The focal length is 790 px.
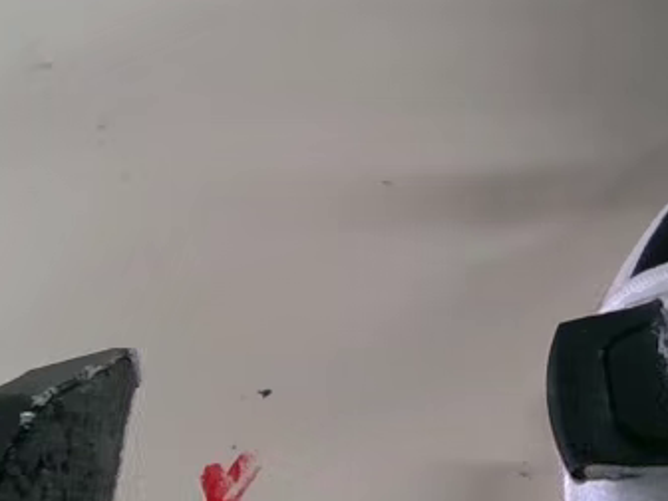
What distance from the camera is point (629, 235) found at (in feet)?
0.467

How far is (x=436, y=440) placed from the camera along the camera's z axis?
0.126m

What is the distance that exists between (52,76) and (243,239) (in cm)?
6.9

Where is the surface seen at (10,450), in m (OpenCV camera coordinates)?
(-0.029, 0.018, 0.068)

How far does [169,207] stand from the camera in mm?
160

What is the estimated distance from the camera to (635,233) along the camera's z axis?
14.2 cm

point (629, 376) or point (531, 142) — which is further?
point (531, 142)

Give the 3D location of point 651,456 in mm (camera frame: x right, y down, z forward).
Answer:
(44, 29, 106)

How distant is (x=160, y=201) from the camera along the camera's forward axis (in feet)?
0.528

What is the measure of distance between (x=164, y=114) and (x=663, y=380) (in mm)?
116

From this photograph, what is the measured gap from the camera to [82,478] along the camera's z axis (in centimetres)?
8.1

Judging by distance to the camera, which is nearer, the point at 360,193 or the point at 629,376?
the point at 629,376

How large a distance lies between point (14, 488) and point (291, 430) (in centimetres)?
6.8

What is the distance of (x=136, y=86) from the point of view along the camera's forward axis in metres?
0.180

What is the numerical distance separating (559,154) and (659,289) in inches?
1.61

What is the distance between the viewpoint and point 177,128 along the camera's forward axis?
0.171 metres

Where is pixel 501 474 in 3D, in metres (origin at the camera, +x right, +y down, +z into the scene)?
(0.026, 0.035, 0.121)

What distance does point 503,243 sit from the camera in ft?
0.476

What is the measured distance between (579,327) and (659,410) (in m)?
0.018

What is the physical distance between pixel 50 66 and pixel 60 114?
1.6 centimetres
